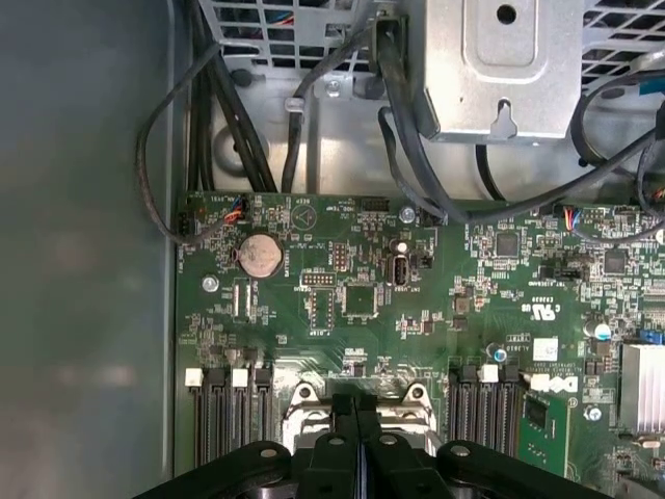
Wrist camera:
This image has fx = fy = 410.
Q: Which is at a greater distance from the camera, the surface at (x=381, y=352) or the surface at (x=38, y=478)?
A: The surface at (x=381, y=352).
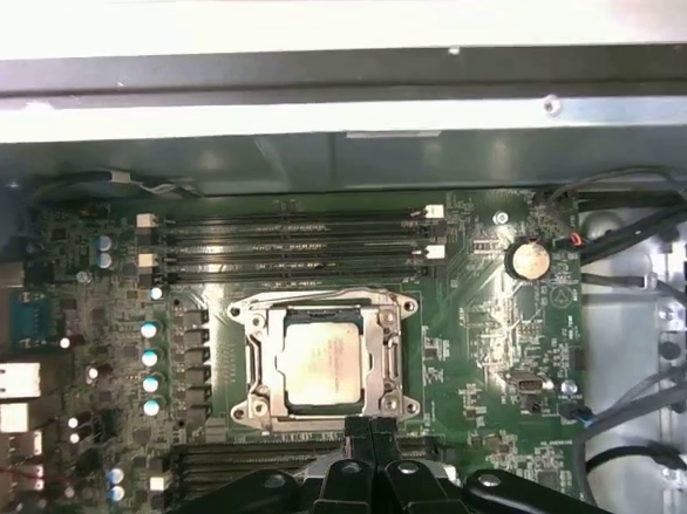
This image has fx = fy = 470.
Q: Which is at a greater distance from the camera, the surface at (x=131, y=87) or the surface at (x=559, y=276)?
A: The surface at (x=559, y=276).
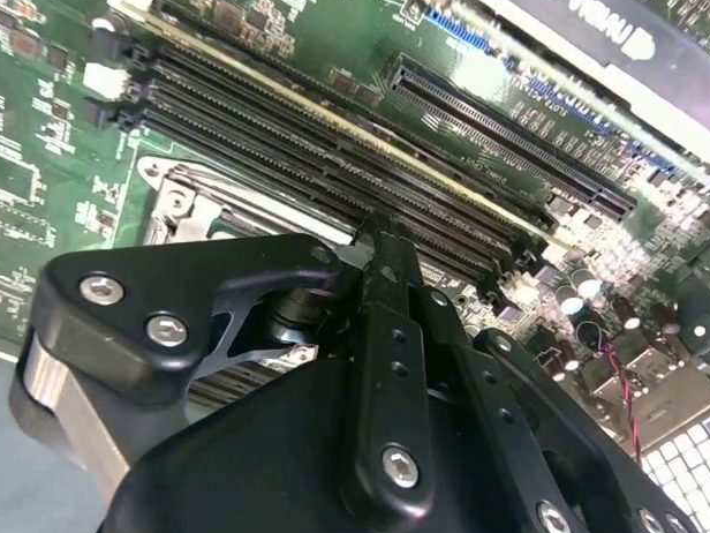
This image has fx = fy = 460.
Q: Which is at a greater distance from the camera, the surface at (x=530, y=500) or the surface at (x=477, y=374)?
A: The surface at (x=477, y=374).
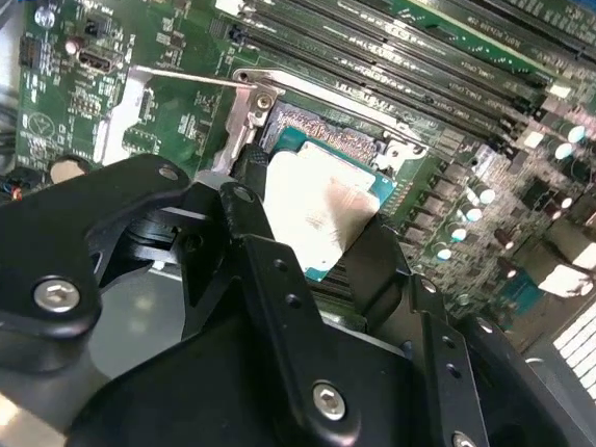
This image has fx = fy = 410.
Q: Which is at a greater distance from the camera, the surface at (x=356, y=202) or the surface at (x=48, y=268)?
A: The surface at (x=356, y=202).
